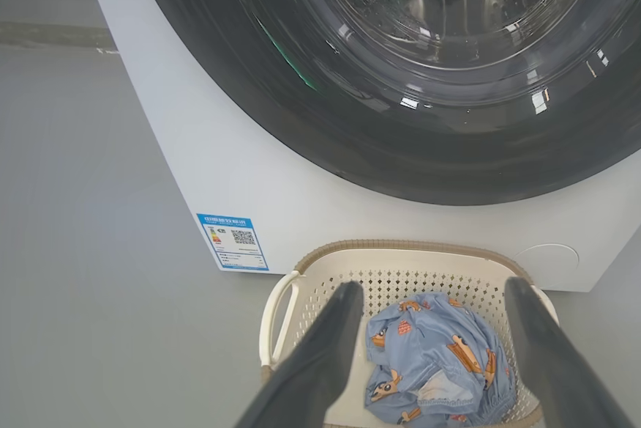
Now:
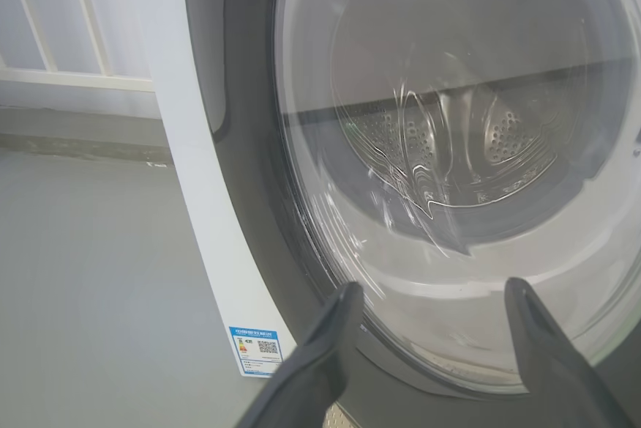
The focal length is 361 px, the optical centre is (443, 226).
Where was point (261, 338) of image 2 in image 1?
[235, 227]
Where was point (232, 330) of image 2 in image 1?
[201, 217]
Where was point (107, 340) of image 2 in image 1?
[70, 236]
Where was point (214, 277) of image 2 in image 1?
[170, 154]
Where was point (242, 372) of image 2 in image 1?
[219, 266]
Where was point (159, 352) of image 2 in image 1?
[128, 247]
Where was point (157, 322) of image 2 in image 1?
[123, 217]
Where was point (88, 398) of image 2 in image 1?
[55, 293]
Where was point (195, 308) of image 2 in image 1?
[163, 203]
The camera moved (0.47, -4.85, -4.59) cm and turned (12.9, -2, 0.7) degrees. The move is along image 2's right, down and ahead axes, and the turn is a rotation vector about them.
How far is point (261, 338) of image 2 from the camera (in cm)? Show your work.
Match in image 1: (235, 227)
Lens distortion: small
With the camera's turn undone = (235, 227) rotated by (-12.9, 2, -0.7) degrees = (247, 311)
Disparity in y = 311 - 338 = -27 px
Pixels from centre = 311 - 226 = 85 px
Depth = (focal length · move down - pixels from centre · move ahead) / disparity = (361 · (-4.85) - 85 · (-4.59)) / (-27) = (-1750.85 - (-390.15)) / (-27) = -1360.7 / (-27) = 50.4 cm
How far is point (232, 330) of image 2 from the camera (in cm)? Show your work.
Match in image 1: (201, 217)
Lens distortion: small
With the camera's turn undone = (201, 217) rotated by (-12.9, 2, -0.7) degrees = (215, 301)
Disparity in y = 301 - 330 = -29 px
Pixels from centre = 301 - 226 = 75 px
Depth = (focal length · move down - pixels from centre · move ahead) / disparity = (361 · (-4.85) - 75 · (-4.59)) / (-29) = (-1750.85 - (-344.25)) / (-29) = -1406.6 / (-29) = 48.5 cm
